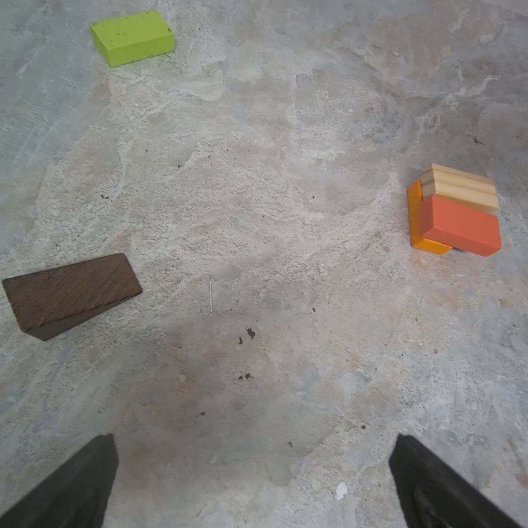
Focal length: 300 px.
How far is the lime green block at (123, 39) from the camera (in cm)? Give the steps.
True span ≈ 6.3 cm
Opposite edges: (97, 46), (169, 27)
Apparent span = √((169 − 97)² + (46 − 27)²) = 74 px
Depth = focal length × true span / apparent span = 300 × 6.3 / 74 = 25.5 cm
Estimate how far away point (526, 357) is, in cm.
23.9
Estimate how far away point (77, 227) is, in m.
0.198
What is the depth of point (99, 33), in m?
0.238
